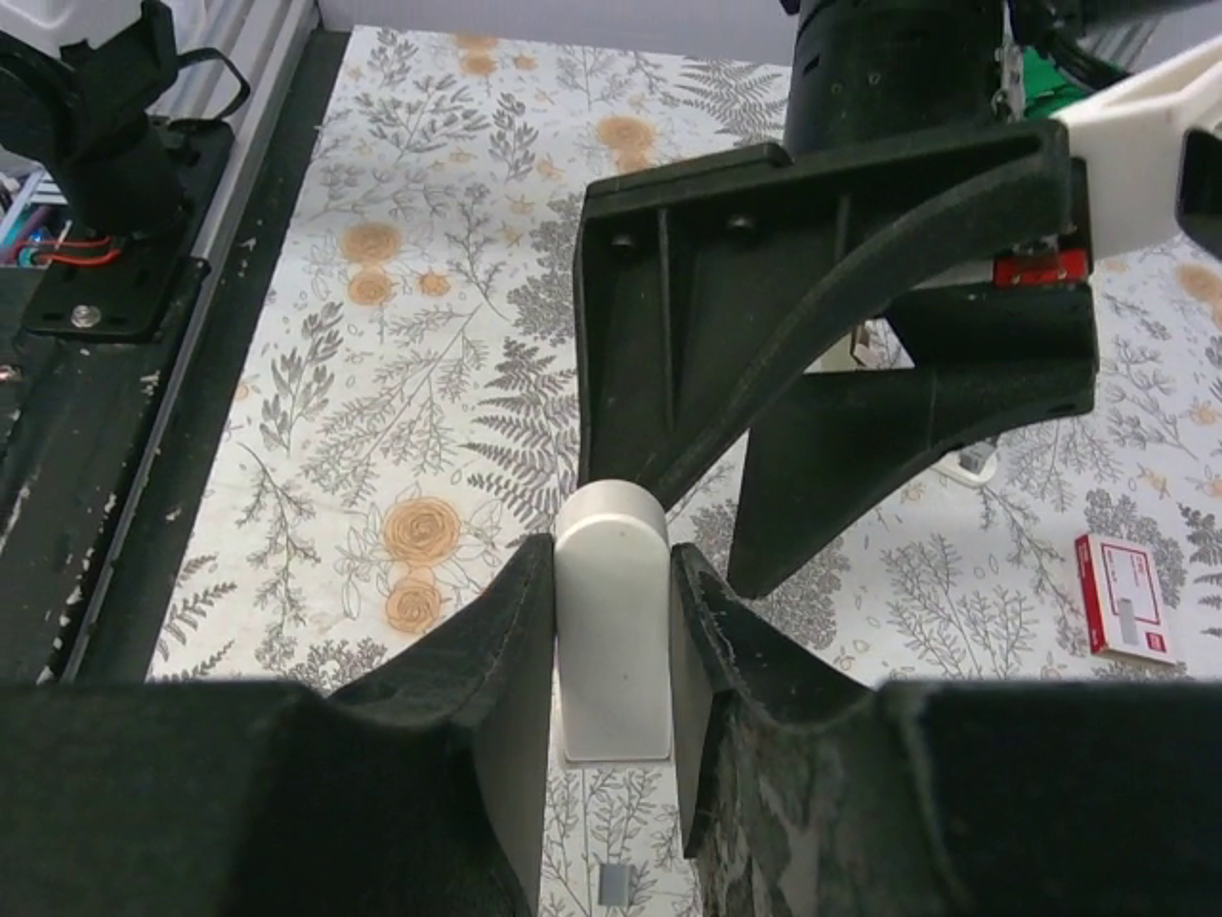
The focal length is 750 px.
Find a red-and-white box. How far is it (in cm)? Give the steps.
Pixel: (1127, 619)
Edge pixels: (1115, 540), (1134, 655)
Span in the image = sqrt((1134 - 1115)^2 + (655 - 540)^2) = 117 px
Physical span: about 6.5 cm
Distance from the camera = focal length * physical span / span in the image = 750 * 6.5 / 117 = 41.7 cm
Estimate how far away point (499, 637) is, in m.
0.09
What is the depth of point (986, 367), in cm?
21.5
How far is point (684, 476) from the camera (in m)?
0.16
